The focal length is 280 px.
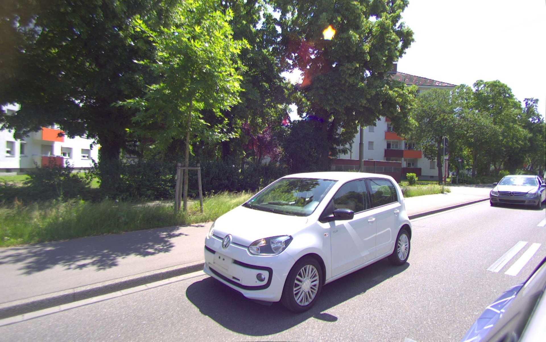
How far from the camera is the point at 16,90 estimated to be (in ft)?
28.7

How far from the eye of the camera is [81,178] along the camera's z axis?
438 inches

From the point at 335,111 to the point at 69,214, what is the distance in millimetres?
12320

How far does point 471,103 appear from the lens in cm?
3243

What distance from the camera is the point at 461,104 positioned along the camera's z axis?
32.3 metres

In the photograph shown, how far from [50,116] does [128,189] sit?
10.5ft

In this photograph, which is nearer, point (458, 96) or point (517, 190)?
point (517, 190)

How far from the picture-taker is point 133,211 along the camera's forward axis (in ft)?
20.6

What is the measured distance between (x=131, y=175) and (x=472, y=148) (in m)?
40.5

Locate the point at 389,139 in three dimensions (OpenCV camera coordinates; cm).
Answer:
(1916, -428, 4492)

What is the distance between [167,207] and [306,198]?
3.92 meters

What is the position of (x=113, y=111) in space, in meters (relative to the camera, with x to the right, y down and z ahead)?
(-5.96, -2.07, 10.75)

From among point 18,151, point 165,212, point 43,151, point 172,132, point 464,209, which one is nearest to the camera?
point 165,212

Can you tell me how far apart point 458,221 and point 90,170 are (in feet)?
40.8

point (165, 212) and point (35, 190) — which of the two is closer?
point (165, 212)

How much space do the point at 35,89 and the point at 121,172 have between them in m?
3.65

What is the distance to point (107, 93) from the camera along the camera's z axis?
10.2 meters

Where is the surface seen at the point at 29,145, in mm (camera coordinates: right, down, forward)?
(-22550, -2044, 26567)

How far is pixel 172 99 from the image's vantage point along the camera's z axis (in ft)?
22.8

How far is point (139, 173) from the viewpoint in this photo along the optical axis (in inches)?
399

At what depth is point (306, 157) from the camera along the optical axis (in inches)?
590

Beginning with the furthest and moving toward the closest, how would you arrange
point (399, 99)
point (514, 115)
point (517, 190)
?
point (514, 115)
point (399, 99)
point (517, 190)
